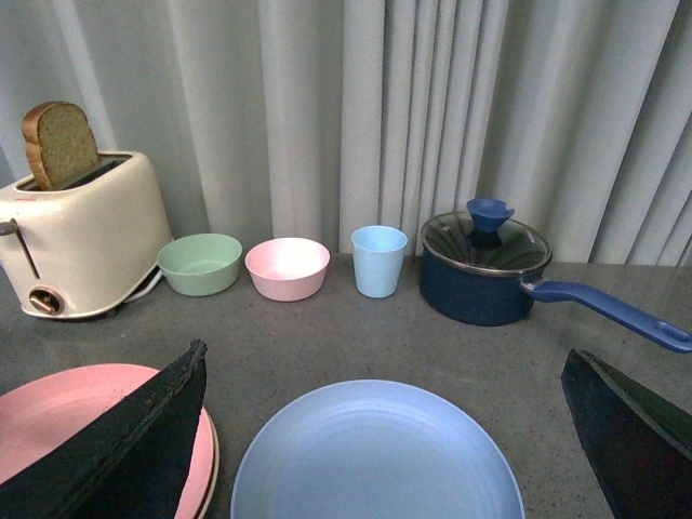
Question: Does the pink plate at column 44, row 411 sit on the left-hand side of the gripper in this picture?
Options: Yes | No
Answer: Yes

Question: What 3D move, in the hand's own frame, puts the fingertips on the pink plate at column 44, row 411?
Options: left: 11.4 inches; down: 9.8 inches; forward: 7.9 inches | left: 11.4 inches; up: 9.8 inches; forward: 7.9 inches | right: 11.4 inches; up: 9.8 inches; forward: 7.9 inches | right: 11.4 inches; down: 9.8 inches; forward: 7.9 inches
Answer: left: 11.4 inches; down: 9.8 inches; forward: 7.9 inches

